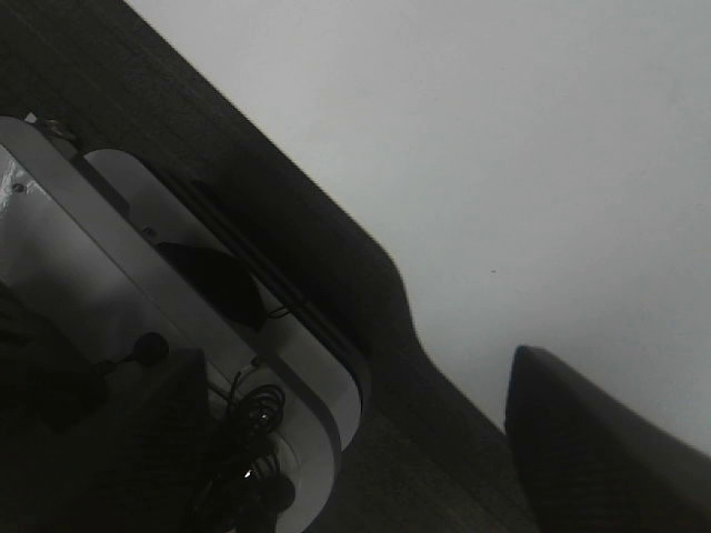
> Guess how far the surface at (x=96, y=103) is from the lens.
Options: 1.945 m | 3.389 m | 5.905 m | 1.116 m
1.116 m
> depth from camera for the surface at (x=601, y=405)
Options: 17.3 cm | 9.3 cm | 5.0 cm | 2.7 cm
9.3 cm
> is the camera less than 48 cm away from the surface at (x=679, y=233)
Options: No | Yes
Yes
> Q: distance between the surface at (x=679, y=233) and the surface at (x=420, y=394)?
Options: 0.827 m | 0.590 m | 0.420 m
0.827 m
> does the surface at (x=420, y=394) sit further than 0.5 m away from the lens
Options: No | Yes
Yes
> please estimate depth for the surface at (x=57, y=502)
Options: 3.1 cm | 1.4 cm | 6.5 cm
6.5 cm
